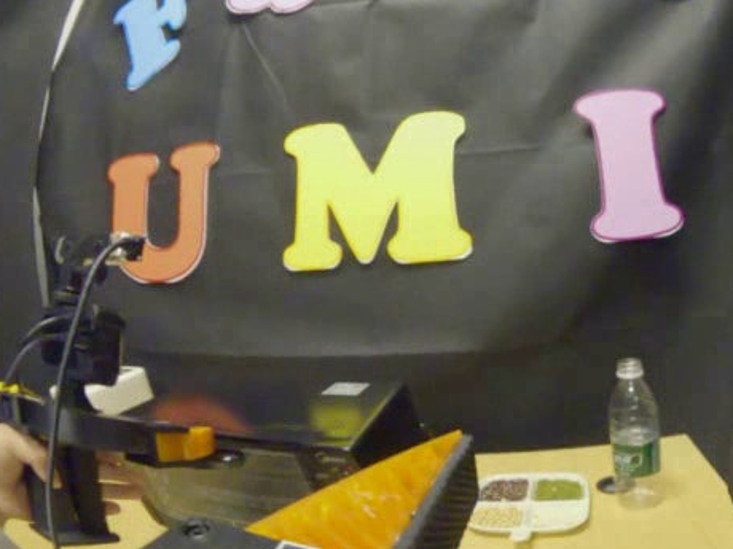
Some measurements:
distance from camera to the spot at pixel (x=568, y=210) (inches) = 32
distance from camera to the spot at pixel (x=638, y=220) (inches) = 30
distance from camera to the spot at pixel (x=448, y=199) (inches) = 35
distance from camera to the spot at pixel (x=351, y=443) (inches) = 19
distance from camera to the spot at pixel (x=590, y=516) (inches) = 21
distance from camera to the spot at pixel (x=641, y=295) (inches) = 31
